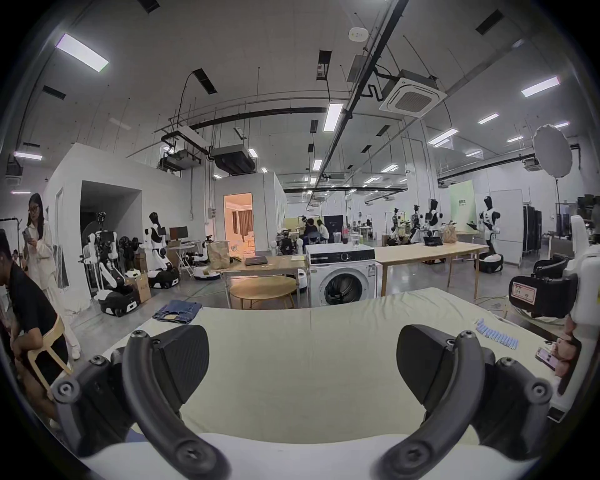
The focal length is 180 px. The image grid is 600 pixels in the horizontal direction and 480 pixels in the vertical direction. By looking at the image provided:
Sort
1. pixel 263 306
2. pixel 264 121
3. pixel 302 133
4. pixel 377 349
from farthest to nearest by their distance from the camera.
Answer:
pixel 302 133 → pixel 264 121 → pixel 263 306 → pixel 377 349

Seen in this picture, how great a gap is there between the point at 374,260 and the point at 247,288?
4.344 feet

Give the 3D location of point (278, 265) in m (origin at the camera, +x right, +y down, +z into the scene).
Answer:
(-0.197, 0.225, 1.615)

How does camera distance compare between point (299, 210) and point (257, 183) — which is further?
point (299, 210)

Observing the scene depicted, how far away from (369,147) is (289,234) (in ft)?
26.662

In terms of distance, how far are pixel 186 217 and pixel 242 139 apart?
4.197m

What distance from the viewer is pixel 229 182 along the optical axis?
6.040m

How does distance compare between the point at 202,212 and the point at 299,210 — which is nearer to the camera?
the point at 202,212

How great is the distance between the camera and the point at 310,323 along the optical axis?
2.813 ft

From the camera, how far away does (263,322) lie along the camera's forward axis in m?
0.881

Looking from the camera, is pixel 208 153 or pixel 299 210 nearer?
pixel 208 153

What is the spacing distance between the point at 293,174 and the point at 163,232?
23.060 feet

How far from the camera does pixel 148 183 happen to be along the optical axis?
3552mm

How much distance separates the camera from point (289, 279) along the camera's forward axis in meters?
2.129

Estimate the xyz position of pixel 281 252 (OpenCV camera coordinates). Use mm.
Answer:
(-317, 187, 2908)

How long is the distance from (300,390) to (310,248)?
1338 mm

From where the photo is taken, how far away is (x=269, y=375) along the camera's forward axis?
0.496 metres

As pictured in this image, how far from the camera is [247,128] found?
609.1cm

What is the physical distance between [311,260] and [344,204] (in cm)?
711.4

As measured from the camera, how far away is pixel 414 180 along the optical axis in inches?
217.83

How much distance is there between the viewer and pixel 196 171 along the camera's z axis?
527.6 centimetres

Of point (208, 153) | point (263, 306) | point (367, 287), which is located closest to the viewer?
point (367, 287)

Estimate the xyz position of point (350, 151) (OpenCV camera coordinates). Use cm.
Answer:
(269.7, -476.4, 854.0)
